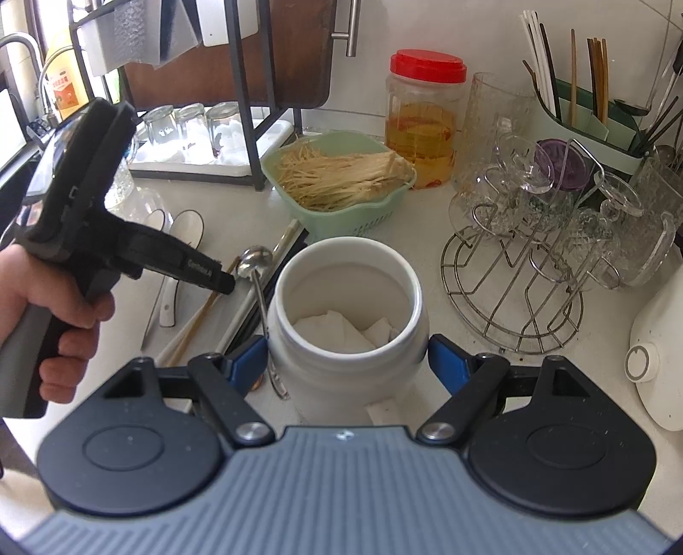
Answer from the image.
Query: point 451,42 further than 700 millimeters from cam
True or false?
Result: false
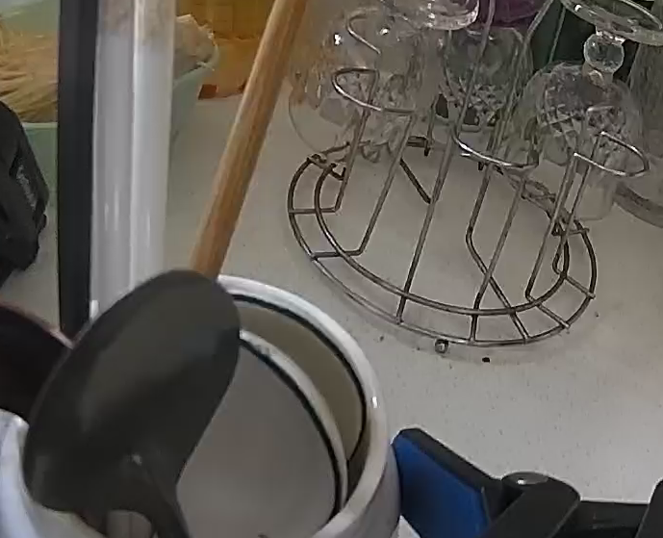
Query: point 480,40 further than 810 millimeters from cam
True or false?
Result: false
